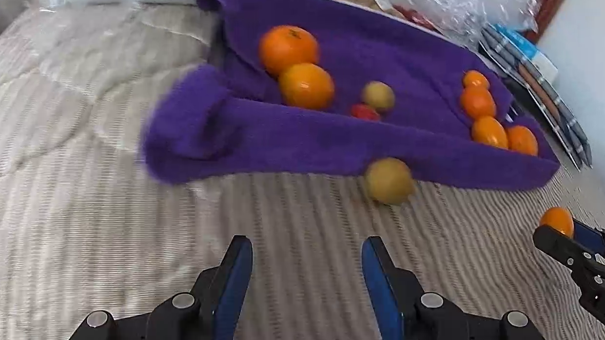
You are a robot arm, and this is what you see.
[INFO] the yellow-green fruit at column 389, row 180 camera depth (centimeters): 16.0
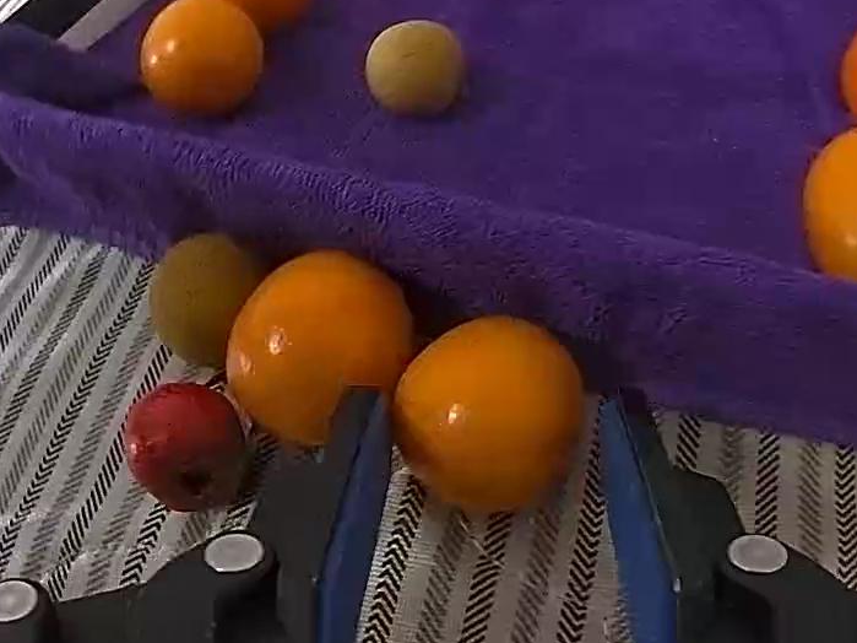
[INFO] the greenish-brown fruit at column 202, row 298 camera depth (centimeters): 13.9
